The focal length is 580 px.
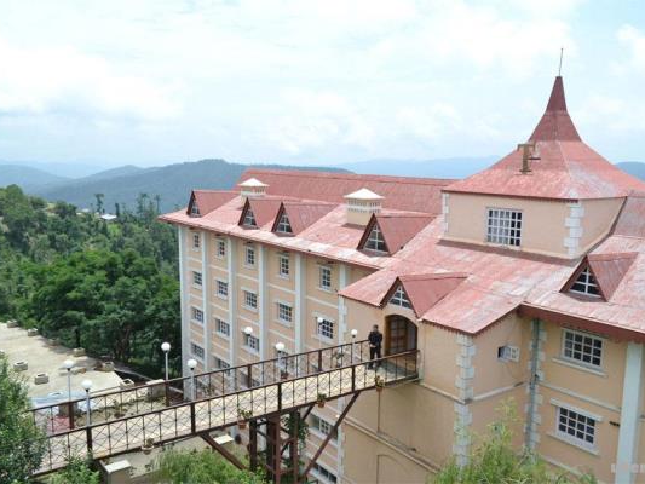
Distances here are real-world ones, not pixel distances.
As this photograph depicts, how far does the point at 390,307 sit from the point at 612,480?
9.10 metres

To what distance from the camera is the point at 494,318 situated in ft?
61.6

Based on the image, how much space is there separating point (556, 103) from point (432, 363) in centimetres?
1278

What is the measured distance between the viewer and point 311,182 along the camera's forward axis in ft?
126

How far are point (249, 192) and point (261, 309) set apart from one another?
8.57 m

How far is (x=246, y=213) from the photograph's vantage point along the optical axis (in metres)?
35.4

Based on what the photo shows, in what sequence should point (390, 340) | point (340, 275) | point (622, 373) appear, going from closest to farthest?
point (622, 373)
point (390, 340)
point (340, 275)

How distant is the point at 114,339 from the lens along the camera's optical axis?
48.6 meters

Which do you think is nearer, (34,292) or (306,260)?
(306,260)

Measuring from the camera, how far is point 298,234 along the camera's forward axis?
31720 millimetres

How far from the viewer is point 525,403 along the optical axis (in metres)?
20.8

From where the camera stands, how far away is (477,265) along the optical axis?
22338 millimetres

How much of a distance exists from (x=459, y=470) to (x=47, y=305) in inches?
1768

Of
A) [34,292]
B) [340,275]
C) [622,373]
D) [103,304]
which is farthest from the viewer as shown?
[34,292]

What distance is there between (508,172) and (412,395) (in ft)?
32.0

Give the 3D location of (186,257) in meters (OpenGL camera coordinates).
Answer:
(-9.82, -1.10, -42.33)

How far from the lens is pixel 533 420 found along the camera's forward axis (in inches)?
823

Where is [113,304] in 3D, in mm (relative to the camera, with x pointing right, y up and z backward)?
(-17075, -5086, -47755)

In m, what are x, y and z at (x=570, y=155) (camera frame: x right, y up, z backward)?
(9.95, 3.47, -23.10)

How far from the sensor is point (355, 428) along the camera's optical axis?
23915 millimetres

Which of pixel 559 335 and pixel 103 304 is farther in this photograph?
pixel 103 304

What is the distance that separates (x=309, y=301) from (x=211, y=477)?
1429 cm
